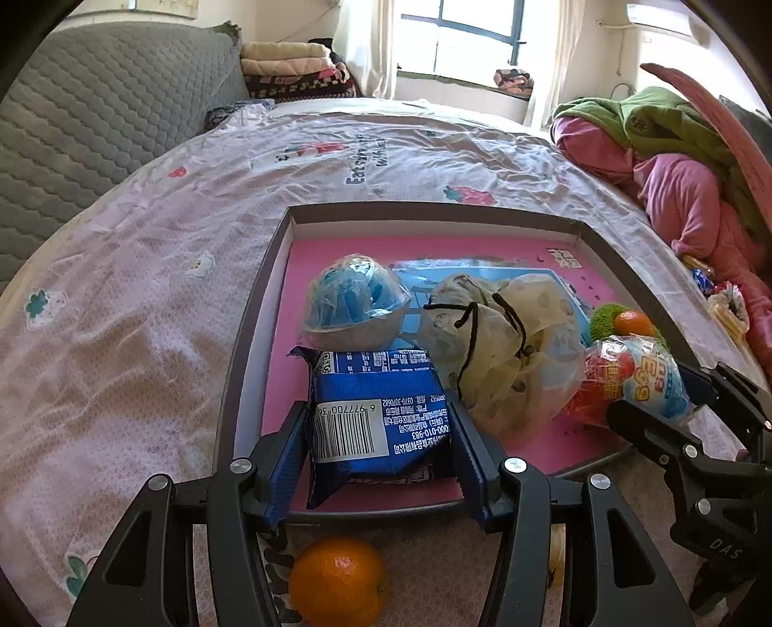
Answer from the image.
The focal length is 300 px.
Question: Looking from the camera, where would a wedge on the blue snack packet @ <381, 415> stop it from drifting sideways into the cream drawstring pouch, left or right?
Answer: right

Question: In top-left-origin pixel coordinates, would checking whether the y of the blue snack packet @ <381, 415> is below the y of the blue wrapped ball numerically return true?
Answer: no

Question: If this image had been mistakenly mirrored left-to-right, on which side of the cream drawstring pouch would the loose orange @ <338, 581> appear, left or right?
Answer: right

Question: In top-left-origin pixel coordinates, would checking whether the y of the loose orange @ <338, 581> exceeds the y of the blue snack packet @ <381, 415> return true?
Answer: yes

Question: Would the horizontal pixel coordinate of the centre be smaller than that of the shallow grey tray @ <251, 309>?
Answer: no

